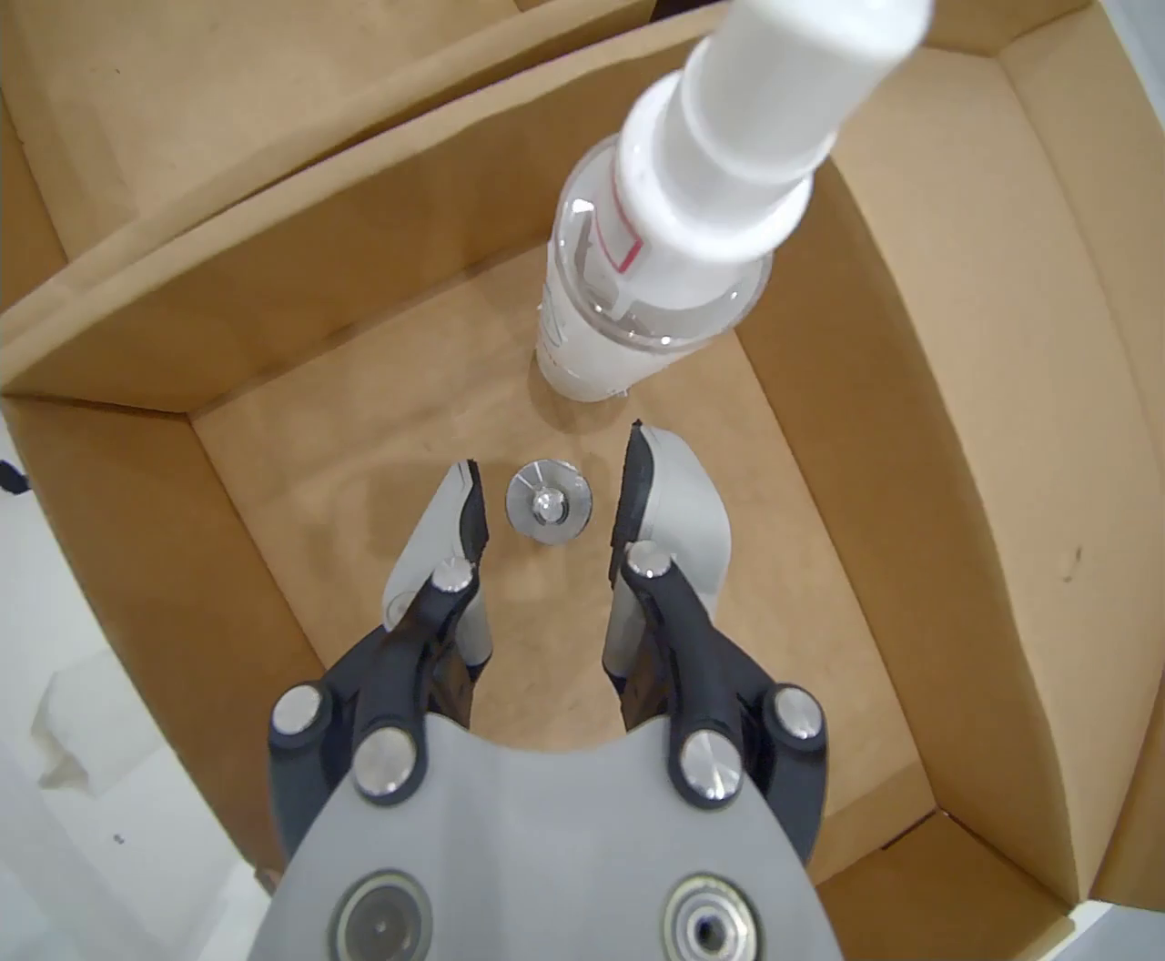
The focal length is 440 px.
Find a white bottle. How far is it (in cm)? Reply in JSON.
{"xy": [657, 263], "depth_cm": 6.2}
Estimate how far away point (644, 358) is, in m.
0.089
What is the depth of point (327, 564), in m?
0.164
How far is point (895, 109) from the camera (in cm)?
12.2
